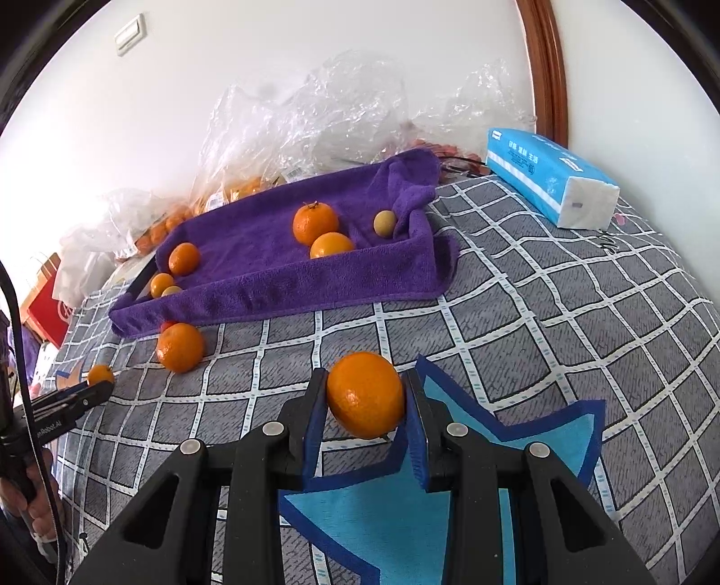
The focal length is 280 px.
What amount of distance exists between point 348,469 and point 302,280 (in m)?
0.120

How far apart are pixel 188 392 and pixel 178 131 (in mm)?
531

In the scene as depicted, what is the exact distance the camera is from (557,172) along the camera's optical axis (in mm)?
175

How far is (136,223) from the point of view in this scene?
0.356m

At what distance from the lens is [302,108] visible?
307 mm

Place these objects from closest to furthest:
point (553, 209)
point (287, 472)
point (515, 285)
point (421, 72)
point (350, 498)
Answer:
point (287, 472) < point (350, 498) < point (515, 285) < point (553, 209) < point (421, 72)

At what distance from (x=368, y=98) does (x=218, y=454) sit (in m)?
0.361

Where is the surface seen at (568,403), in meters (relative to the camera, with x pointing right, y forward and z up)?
(0.094, 0.098, -0.045)

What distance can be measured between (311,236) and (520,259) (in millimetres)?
174

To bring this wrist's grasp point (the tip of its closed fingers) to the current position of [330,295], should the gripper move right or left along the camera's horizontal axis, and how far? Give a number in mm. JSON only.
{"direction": "left", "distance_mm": 25}

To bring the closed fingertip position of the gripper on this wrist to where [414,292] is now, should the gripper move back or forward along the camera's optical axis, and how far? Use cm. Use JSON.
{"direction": "forward", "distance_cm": 4.7}

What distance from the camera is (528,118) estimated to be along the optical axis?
30.2cm

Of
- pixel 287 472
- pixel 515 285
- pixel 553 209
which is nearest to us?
pixel 287 472

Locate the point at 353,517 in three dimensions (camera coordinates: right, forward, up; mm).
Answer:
(-5, 91, -87)

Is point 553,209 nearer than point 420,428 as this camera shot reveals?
No

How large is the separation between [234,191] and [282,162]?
98 mm

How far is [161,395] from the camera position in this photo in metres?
0.161

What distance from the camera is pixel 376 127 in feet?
1.010

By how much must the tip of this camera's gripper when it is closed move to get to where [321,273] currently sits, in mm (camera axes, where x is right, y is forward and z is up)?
(-29, 48, 58)

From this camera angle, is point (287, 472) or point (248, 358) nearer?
point (287, 472)

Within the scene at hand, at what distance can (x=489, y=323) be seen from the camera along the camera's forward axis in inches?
5.76

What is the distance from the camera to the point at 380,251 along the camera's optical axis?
0.169m

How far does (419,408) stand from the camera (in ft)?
0.294

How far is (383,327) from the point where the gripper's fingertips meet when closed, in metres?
0.048

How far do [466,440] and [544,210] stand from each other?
0.774 feet

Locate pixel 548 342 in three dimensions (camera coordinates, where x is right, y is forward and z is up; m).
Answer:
(0.093, 0.118, -0.018)

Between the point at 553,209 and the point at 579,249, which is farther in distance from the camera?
the point at 553,209
